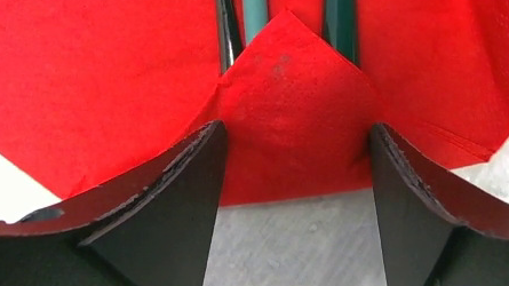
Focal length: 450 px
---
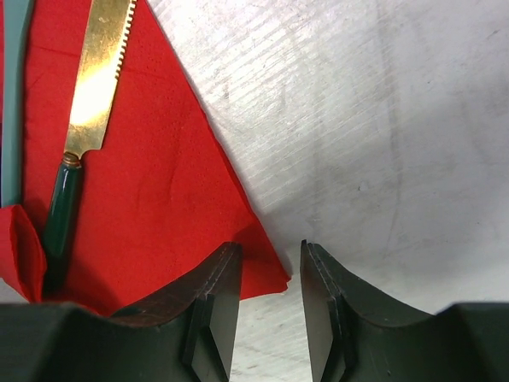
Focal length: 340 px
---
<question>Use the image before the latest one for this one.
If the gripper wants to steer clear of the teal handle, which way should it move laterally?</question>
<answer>left</answer>
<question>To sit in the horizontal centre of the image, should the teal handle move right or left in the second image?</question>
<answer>right</answer>
